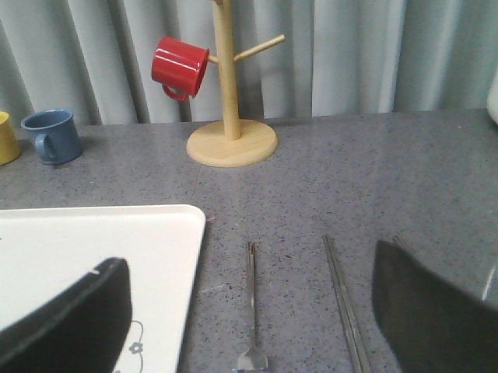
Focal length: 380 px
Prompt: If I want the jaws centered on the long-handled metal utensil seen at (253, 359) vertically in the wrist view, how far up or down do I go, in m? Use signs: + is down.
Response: +0.180

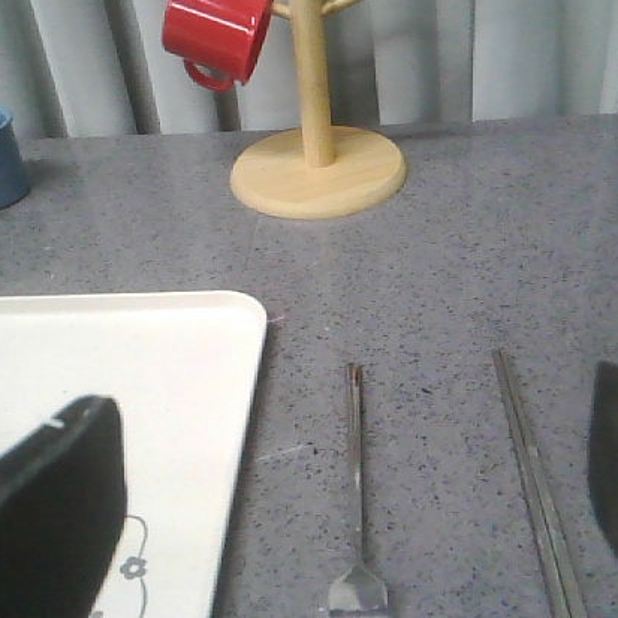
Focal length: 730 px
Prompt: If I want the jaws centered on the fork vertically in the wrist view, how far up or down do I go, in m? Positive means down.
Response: +0.179

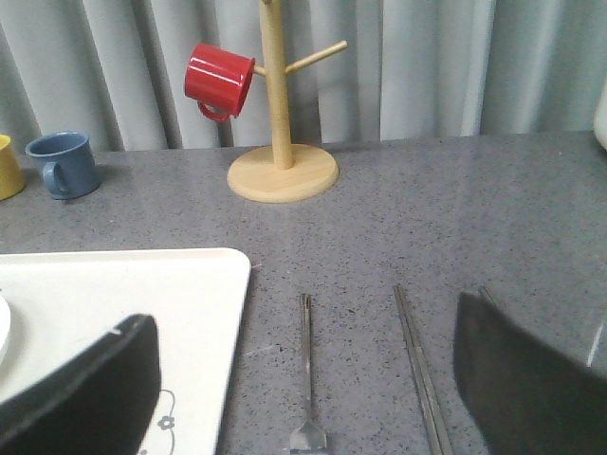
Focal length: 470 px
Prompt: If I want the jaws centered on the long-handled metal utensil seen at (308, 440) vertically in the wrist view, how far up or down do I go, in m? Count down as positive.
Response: +0.180

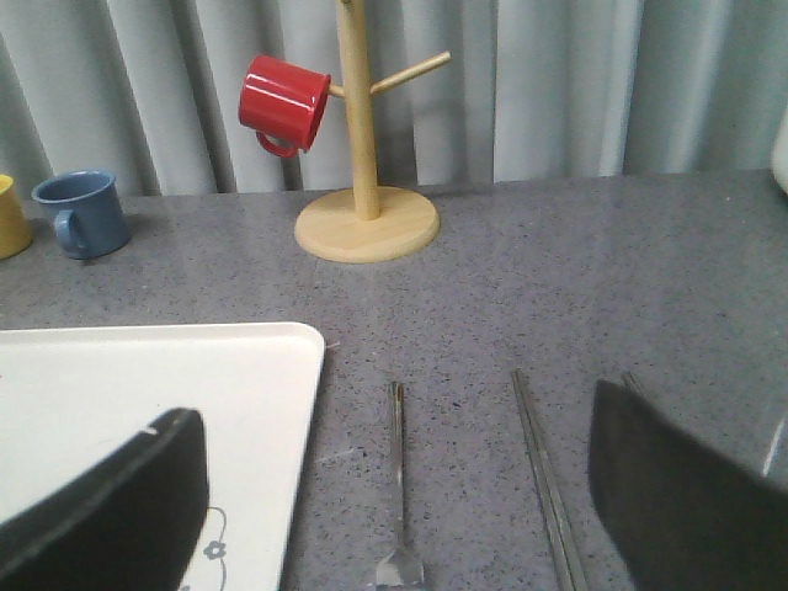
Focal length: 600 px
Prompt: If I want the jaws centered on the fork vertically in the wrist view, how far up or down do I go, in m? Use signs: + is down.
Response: +0.179

